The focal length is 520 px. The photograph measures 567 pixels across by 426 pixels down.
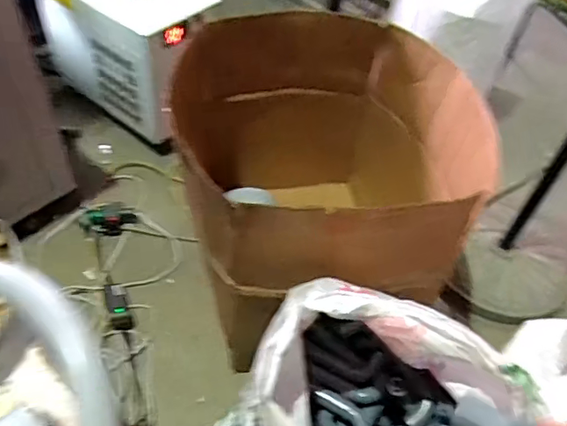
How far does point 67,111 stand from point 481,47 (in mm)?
1337

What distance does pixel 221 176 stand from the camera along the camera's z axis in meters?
1.597

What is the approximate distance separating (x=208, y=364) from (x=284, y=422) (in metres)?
0.716

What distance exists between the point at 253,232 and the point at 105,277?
2.048ft

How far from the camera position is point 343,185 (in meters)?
1.592

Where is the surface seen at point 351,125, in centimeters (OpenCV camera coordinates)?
(18.7, -24.2, 145.4)

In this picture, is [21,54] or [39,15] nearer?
[21,54]

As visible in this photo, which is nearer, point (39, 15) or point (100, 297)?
point (100, 297)

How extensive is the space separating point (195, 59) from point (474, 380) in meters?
0.884

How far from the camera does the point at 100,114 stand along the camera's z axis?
171.2cm

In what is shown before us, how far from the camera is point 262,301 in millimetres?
982

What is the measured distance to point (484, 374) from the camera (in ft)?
2.238

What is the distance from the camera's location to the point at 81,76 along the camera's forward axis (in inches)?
64.19

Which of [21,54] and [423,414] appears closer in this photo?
[423,414]

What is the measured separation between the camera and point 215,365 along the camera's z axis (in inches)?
49.28

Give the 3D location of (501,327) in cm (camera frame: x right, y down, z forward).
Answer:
(55.4, 29.0, 134.2)

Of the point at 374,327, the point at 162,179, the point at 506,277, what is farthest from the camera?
the point at 162,179

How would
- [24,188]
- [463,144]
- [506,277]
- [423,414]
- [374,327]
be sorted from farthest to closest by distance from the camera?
[506,277] → [24,188] → [463,144] → [423,414] → [374,327]

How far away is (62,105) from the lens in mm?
1726

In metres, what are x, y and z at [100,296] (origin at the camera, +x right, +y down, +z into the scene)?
(-0.453, 0.206, 1.283)

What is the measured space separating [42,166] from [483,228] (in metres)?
1.202

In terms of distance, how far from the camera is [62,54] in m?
1.629

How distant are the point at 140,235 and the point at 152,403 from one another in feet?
1.566
